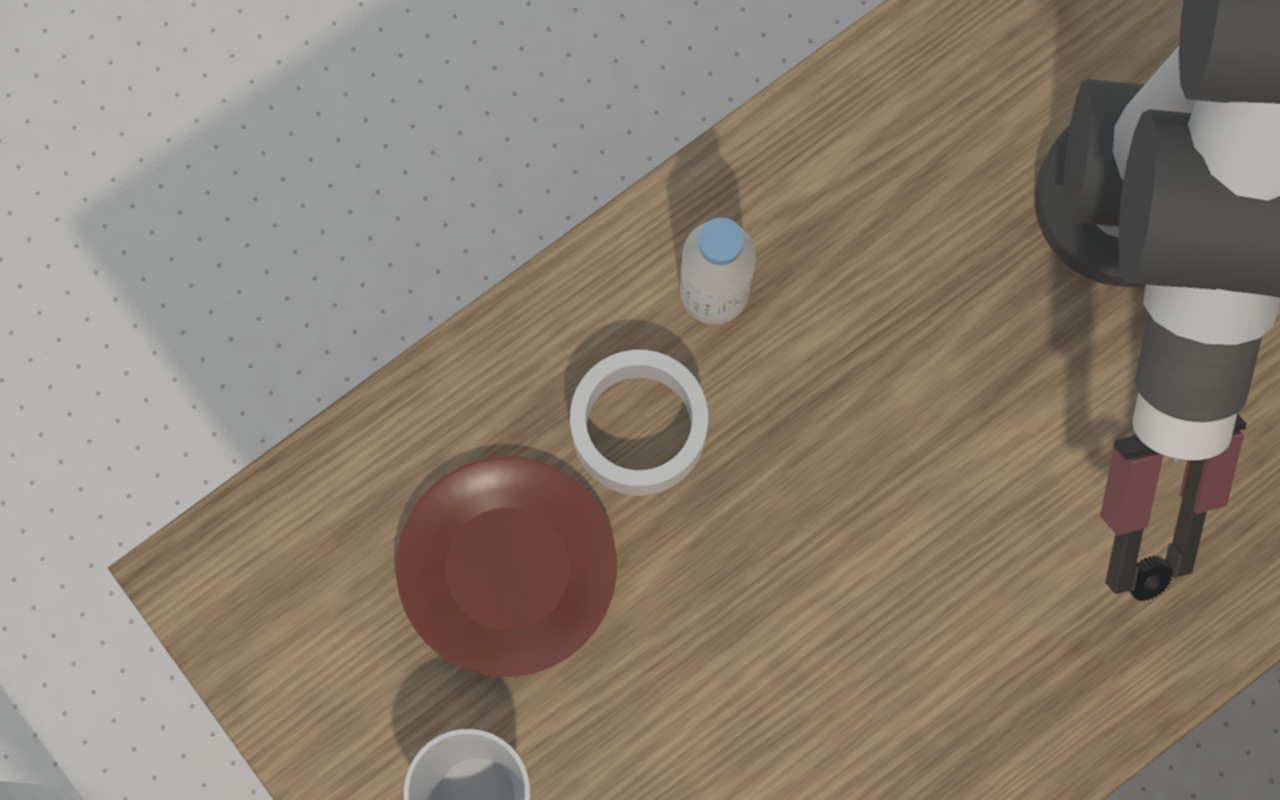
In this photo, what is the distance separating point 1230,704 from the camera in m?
2.492

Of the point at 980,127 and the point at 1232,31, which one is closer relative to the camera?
the point at 1232,31

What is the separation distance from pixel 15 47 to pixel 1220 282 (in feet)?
5.453

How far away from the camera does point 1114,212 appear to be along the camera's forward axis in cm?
163.1

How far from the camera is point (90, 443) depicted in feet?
8.340

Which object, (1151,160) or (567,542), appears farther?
(567,542)

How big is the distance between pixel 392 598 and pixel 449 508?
3.01 inches

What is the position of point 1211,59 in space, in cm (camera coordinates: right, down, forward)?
(29.7, -17.7, 124.4)

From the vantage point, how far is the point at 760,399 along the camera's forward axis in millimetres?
1741

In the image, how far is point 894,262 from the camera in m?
1.760

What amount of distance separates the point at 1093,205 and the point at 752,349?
0.274 m

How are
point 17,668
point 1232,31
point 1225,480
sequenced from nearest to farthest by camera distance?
point 1232,31 → point 1225,480 → point 17,668

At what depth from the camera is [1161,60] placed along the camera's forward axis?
178.8cm

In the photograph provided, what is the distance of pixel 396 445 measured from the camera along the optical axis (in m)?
1.735

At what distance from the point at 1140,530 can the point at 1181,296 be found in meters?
0.188

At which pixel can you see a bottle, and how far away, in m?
[717,271], 1.628 m

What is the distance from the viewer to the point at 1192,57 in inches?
50.60

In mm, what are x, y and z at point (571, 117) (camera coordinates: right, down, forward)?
(-75, -308, 2607)

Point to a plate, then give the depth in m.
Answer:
(506, 566), 1.715 m
